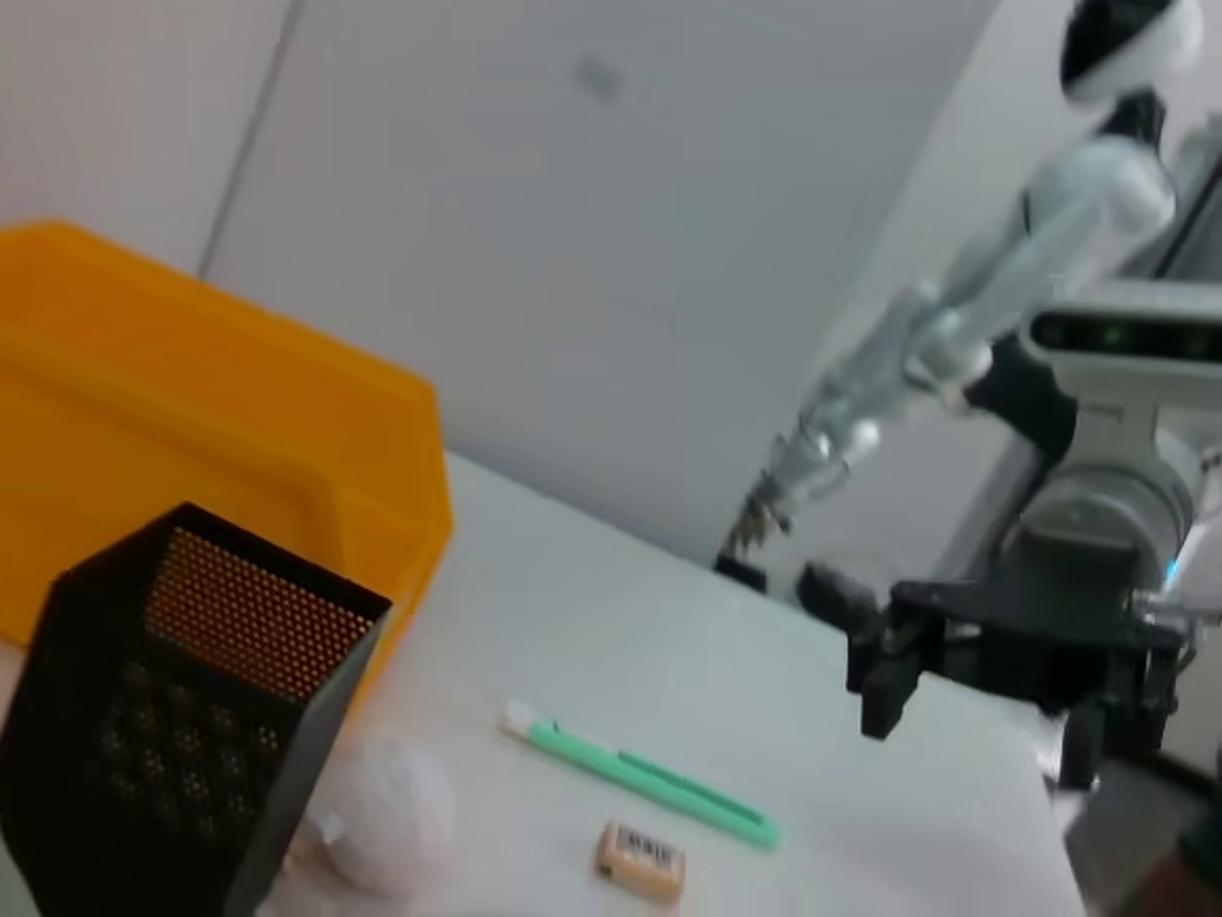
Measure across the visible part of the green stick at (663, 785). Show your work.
Actual span ≈ 12.8 cm
Edge pixels: (503, 714), (780, 837)
Span in pixels = √((780 - 503)² + (837 - 714)²) = 303 px
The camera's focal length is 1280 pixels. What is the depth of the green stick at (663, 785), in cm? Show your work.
Depth = focal length × actual span / span in pixels = 1280 × 12.8 / 303 = 54.1 cm
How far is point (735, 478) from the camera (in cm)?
84.8
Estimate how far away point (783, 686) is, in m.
0.708
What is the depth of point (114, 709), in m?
0.329
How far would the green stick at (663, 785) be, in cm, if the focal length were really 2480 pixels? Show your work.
Depth = focal length × actual span / span in pixels = 2480 × 12.8 / 303 = 104.8 cm
